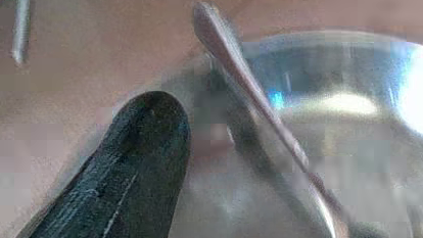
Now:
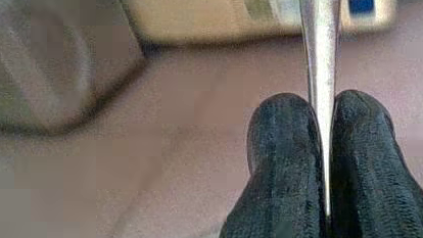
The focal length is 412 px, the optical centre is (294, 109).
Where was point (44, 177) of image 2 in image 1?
[132, 2]
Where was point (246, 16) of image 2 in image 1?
out of view
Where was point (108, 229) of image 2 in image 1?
[192, 46]
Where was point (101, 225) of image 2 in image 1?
[185, 42]
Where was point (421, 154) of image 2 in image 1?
out of view
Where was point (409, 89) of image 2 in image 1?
out of view
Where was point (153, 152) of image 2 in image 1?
out of view
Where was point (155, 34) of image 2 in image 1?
out of view
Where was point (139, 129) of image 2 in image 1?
out of view
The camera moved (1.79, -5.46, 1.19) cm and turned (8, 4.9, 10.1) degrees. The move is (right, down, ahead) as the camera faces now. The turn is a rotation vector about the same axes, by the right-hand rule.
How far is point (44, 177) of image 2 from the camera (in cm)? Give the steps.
In image 1: (132, 2)
Lens distortion: small
With the camera's turn undone = (132, 2) rotated by (-8, -4.9, -10.1) degrees = (82, 92)
Disparity in y = 92 - 177 = -85 px
Pixels from centre = 92 - 109 = -17 px
Depth = (focal length · move down - pixels from centre · move ahead) / disparity = (412 · (-5.46) - (-17) · 1.19) / (-85) = (-2249.52 - (-20.23)) / (-85) = -2229.29 / (-85) = 26.2 cm
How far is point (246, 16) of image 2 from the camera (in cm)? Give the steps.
In image 1: out of view, so can't triangulate
Depth ≈ 31.7 cm
